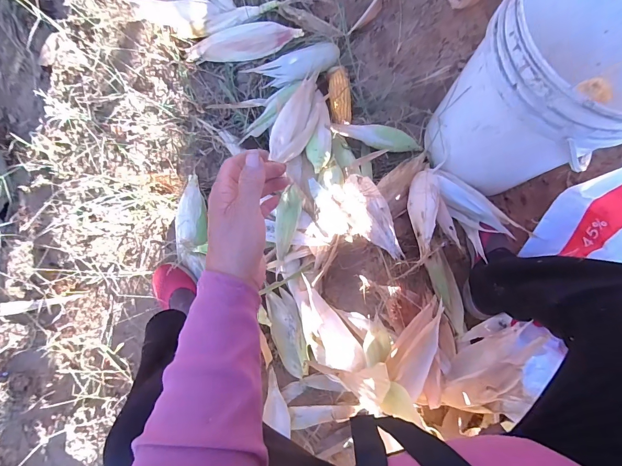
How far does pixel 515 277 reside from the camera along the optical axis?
590mm

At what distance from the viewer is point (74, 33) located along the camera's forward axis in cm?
81.4

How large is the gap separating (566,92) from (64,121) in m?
0.991

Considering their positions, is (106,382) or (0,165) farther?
(0,165)

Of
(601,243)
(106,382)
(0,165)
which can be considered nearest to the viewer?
(601,243)

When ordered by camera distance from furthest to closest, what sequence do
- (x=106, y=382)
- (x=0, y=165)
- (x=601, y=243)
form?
(x=0, y=165) > (x=106, y=382) > (x=601, y=243)

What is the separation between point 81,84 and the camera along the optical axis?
80.2 centimetres

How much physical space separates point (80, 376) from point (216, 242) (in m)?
0.617

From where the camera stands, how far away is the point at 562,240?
0.643m

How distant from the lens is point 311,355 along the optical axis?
0.729 m

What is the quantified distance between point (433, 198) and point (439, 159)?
0.395 ft

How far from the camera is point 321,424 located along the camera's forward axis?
2.392 feet

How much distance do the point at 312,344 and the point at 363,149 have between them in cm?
47.5

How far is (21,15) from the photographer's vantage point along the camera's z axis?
0.872m

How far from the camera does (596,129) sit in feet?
1.557

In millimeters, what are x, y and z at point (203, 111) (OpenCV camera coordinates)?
(-262, -297, 806)

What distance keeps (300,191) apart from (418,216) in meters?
0.257

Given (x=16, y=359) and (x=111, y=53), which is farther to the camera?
(x=111, y=53)

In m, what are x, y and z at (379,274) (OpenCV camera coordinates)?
(0.154, 0.094, 0.744)

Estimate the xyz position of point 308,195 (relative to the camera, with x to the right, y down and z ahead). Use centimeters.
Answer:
(-0.6, -8.5, 74.6)

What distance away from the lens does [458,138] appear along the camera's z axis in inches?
26.93

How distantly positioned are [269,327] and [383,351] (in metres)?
0.264
